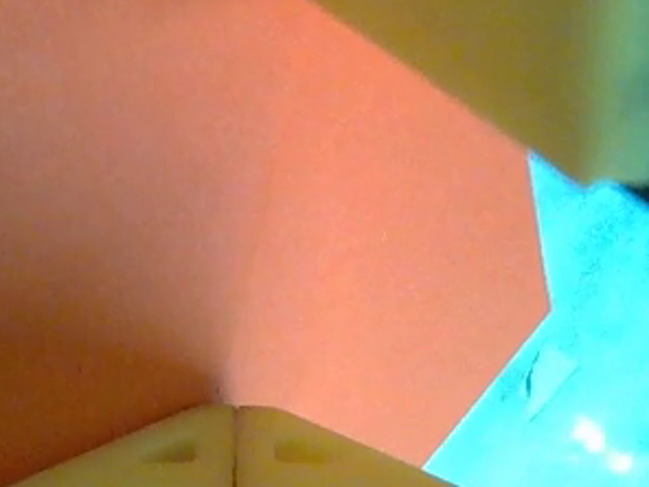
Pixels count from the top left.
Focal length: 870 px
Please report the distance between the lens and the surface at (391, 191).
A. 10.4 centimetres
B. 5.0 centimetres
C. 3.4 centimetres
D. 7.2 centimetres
A
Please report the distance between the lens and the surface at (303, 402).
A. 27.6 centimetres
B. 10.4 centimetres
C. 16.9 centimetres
B
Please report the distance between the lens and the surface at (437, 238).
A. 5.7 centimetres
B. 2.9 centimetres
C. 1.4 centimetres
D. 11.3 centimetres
D
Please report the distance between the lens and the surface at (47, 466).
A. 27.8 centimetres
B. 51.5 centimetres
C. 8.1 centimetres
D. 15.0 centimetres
C
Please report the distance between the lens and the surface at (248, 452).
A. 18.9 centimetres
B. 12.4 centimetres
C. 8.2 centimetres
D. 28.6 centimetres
C
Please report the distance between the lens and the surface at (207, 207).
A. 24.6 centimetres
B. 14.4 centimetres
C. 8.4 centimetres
C
